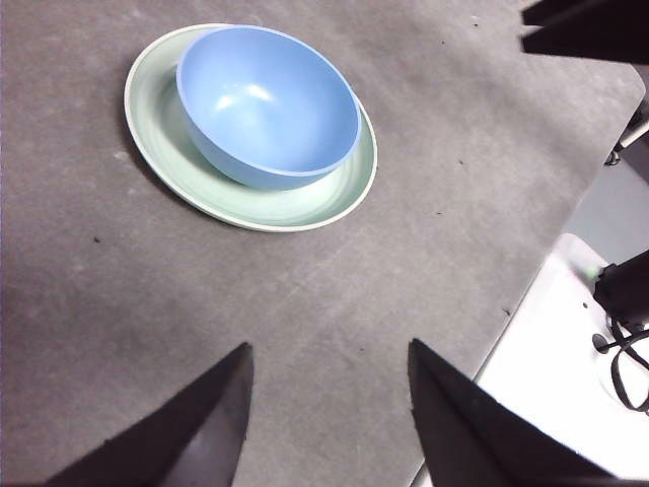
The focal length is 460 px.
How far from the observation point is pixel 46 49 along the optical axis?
342mm

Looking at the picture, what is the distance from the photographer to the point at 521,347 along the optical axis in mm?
396

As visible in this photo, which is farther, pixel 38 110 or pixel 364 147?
pixel 364 147

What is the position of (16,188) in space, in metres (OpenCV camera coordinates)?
(-0.196, -0.035, 0.288)

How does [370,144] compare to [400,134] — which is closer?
[370,144]

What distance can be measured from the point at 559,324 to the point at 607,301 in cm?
7.2

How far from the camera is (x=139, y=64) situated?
336mm

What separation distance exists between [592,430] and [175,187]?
0.384m

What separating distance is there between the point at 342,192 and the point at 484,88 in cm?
28.5

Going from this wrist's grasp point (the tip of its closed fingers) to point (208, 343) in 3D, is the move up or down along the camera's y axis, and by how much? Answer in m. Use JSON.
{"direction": "down", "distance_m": 0.033}

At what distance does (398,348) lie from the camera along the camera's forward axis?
34.7cm

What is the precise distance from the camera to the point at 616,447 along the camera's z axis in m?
0.389

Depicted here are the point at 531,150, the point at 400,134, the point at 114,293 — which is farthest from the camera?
the point at 531,150

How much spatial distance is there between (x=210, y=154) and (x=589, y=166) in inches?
19.10

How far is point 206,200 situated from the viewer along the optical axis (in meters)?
0.329

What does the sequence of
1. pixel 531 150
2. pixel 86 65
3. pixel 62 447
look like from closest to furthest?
1. pixel 62 447
2. pixel 86 65
3. pixel 531 150

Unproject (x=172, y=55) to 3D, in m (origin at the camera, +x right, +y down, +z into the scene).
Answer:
(-0.125, -0.149, 0.365)

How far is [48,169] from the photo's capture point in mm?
301

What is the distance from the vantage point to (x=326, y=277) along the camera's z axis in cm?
35.0

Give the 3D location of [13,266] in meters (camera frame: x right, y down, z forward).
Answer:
(-0.184, 0.013, 0.267)

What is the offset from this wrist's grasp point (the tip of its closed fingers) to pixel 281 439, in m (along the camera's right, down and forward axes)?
(-0.032, 0.091, 0.162)

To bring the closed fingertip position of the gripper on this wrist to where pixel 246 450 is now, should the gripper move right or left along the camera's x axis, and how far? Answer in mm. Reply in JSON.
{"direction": "left", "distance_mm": 51}

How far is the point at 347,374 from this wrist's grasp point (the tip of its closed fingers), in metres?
0.208

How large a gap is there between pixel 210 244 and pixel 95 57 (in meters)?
0.176

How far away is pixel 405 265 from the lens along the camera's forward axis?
1.268 ft

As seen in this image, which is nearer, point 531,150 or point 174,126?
point 174,126

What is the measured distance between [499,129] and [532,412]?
315 mm
